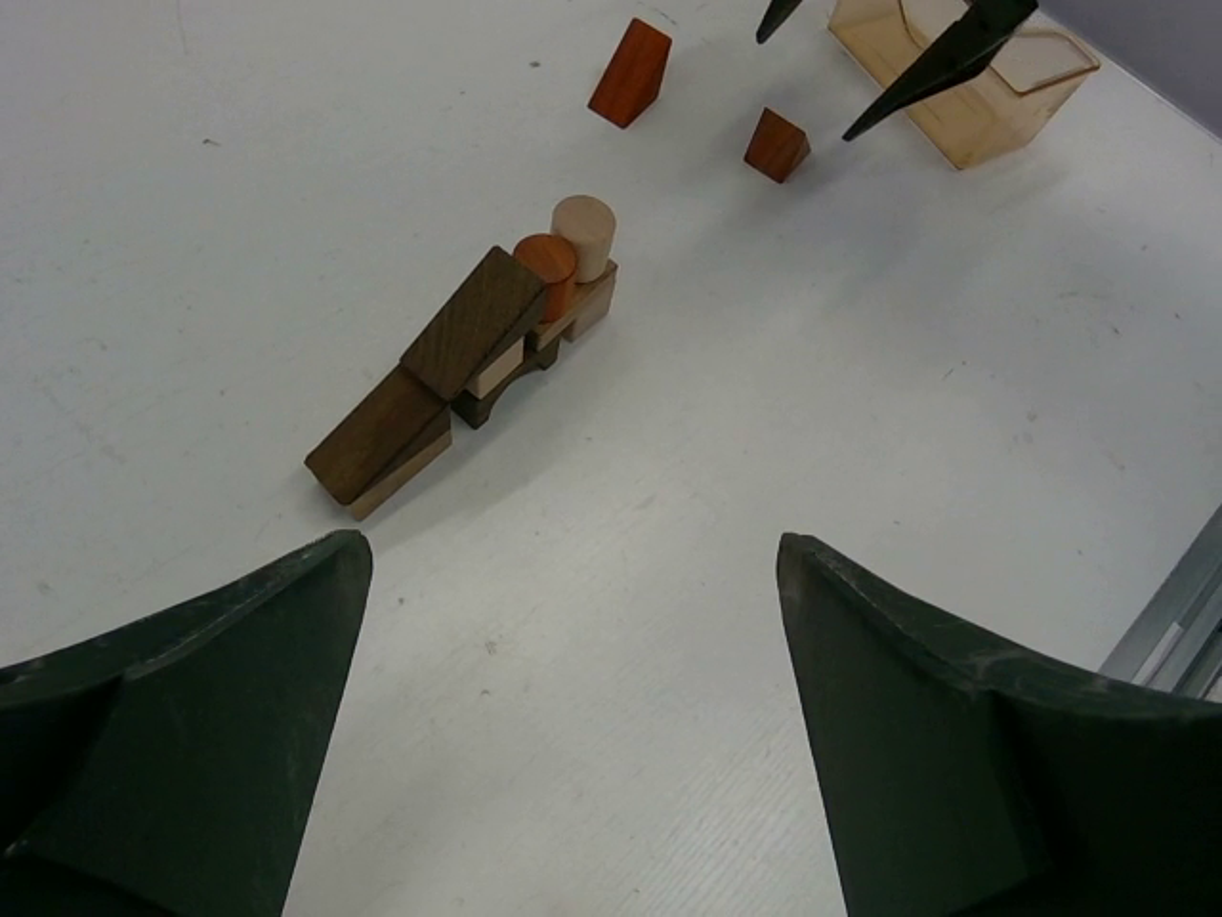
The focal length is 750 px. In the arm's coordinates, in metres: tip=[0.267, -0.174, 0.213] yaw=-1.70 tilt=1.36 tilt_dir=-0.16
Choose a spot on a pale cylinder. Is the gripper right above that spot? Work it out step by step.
Pale cylinder: at (583, 234)
Where the gripper would land: (518, 709)
Error right in the image: about 0.014 m
Error up in the image: about 0.196 m
Image right, in the arm's axes = (cos(yaw), sin(yaw)) = (cos(-1.70), sin(-1.70)) = (-0.129, -0.992)
Image up, in the arm's axes = (-sin(yaw), cos(yaw)) = (0.992, -0.129)
Move = error right * image right + error up * image up = 0.014 * (-0.129, -0.992) + 0.196 * (0.992, -0.129) = (0.193, -0.039) m
Target = tip + move = (0.267, -0.174) + (0.193, -0.039) = (0.460, -0.213) m
Length of the move = sqrt(0.193^2 + (-0.039)^2) = 0.197 m
Lined up (within 0.02 m)? 0.197 >= 0.02, so no
